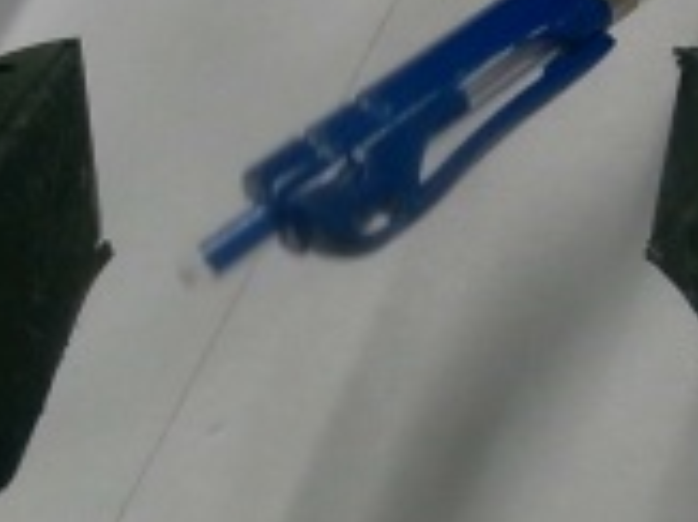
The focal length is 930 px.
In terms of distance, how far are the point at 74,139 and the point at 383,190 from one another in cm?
3.6

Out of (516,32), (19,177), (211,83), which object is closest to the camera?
(19,177)

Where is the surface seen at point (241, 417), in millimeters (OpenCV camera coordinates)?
(-20, 28, 170)

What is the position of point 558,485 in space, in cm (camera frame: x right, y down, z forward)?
(3.5, 3.7, 15.9)

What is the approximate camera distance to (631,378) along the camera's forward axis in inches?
6.38

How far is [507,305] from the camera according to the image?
16.9 centimetres

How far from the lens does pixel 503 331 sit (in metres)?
0.167

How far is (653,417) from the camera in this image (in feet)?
0.525

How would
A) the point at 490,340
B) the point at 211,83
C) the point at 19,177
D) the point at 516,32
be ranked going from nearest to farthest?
the point at 19,177, the point at 516,32, the point at 490,340, the point at 211,83

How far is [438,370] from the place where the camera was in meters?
0.167

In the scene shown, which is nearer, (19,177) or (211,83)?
(19,177)

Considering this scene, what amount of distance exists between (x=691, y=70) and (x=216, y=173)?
0.103 meters

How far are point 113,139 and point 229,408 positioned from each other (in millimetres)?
62

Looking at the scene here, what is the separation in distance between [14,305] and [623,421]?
0.357 feet

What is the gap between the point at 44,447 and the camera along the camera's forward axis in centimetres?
17.4

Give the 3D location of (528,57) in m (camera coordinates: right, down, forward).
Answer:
(0.022, -0.025, 0.114)

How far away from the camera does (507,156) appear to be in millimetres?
177

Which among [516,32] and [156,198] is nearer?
[516,32]

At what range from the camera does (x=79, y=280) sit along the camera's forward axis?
0.105 meters

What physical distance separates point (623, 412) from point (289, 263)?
65 millimetres

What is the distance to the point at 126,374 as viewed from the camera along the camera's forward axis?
0.575 ft

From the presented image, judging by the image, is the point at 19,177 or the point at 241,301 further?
the point at 241,301
